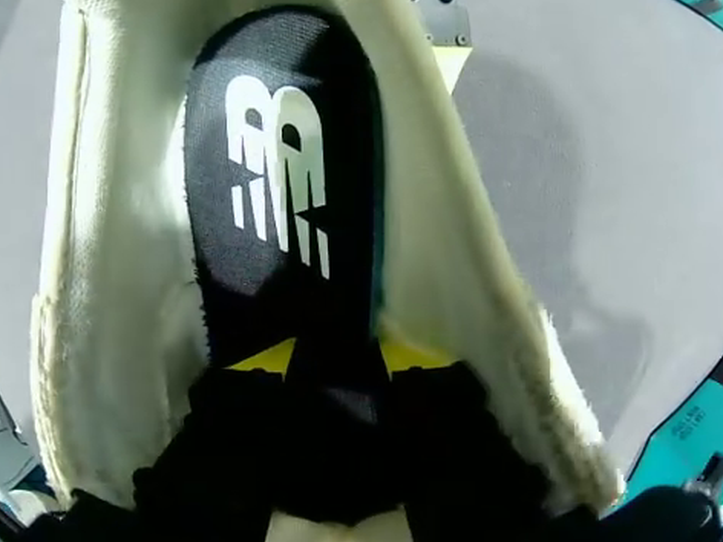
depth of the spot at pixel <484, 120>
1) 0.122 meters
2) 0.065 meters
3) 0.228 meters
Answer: 1
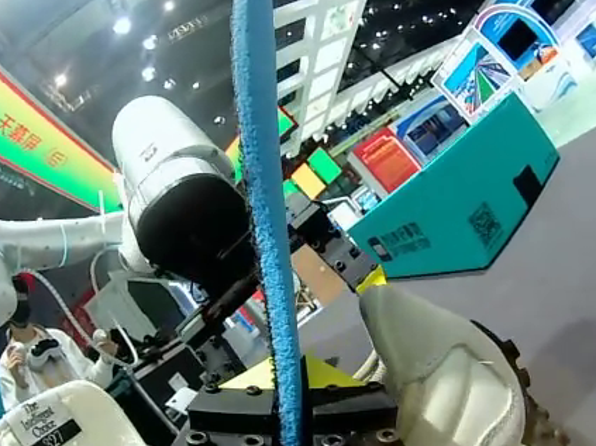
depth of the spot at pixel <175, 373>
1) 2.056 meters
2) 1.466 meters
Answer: 1
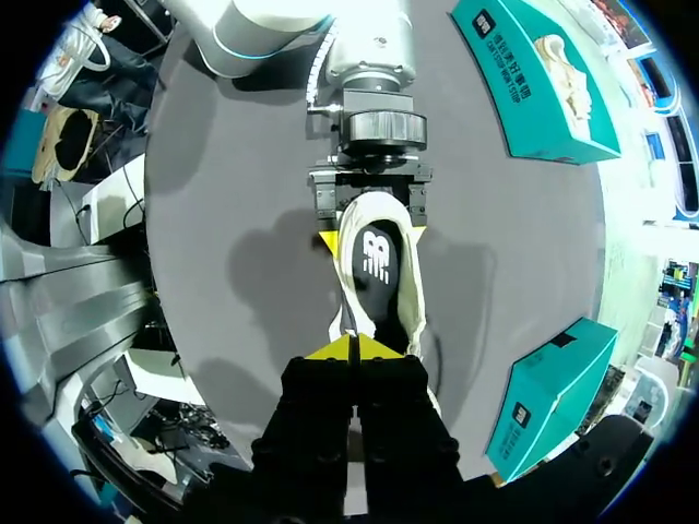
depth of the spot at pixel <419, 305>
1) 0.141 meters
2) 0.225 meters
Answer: 2
